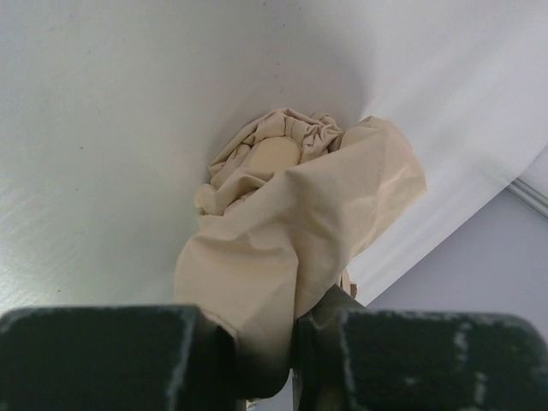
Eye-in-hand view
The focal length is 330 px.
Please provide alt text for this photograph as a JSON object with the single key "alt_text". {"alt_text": "A gripper with dark fingers holds a crumpled beige cloth above a pale, lightly speckled surface."}
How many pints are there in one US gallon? Eight pints
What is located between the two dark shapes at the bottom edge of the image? It is a portion of a crumpled beige piece of fabric, possibly a garment or cloth.
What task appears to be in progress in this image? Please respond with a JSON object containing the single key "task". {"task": "Grasping and handling a piece of beige fabric, possibly to pick it up or fold it"}
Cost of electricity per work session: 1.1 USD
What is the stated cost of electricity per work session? The stated cost of electricity per work session is 1.1 USD.
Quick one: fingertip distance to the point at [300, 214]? 6.9 centimeters
